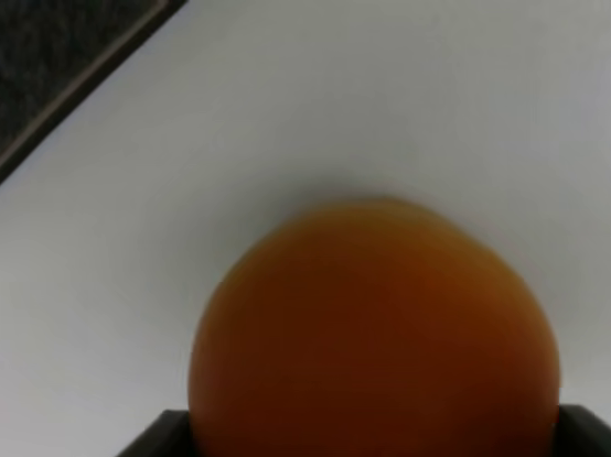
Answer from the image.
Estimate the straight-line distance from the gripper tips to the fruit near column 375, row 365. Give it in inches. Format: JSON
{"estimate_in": 1.4}
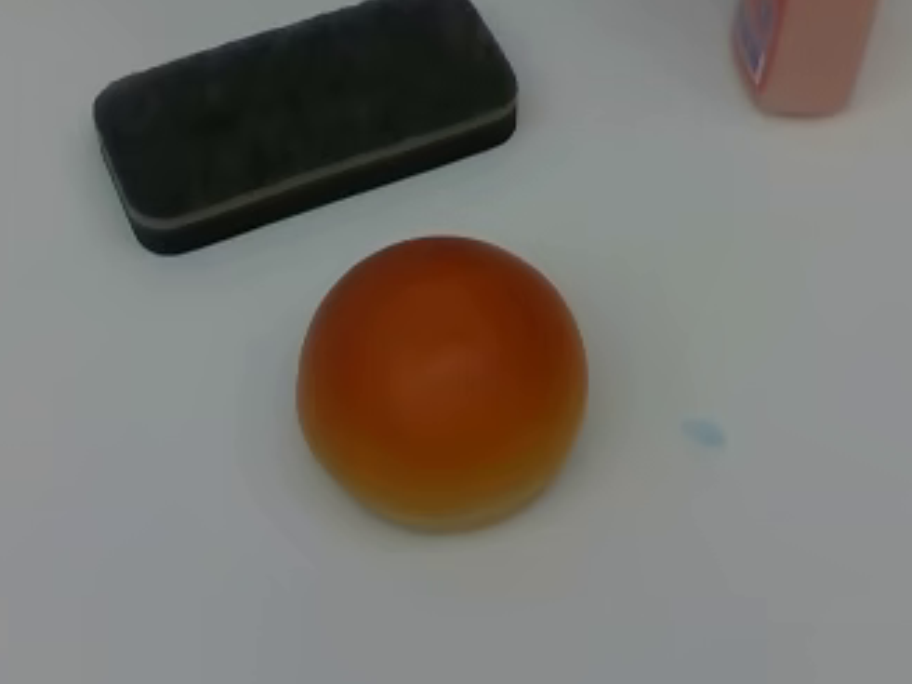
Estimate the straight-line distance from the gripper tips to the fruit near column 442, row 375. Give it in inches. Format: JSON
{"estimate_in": 10.0}
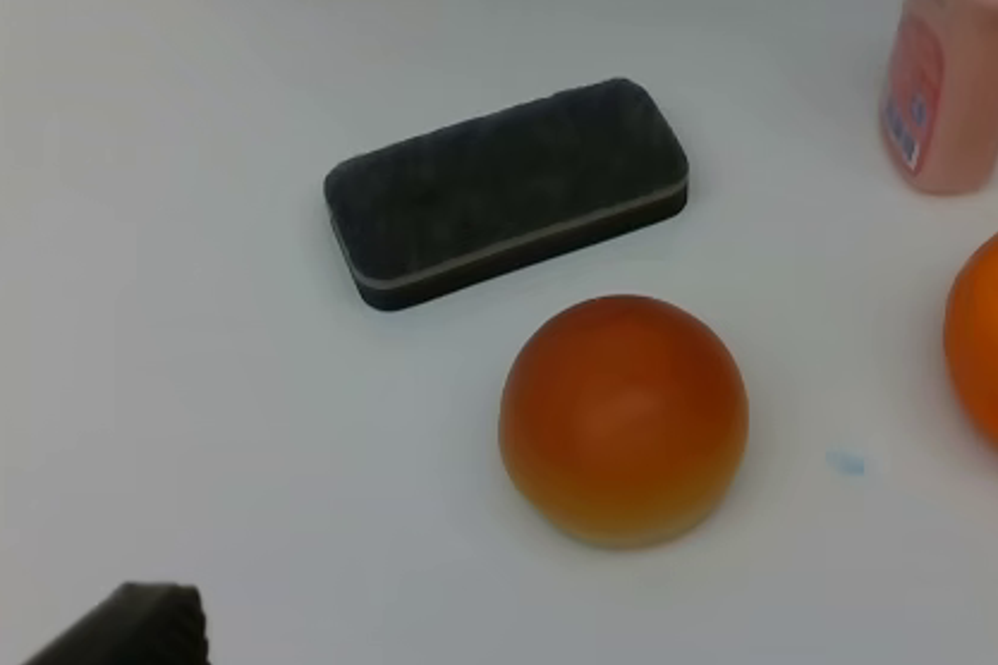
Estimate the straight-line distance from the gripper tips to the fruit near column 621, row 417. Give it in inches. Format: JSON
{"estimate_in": 8.4}
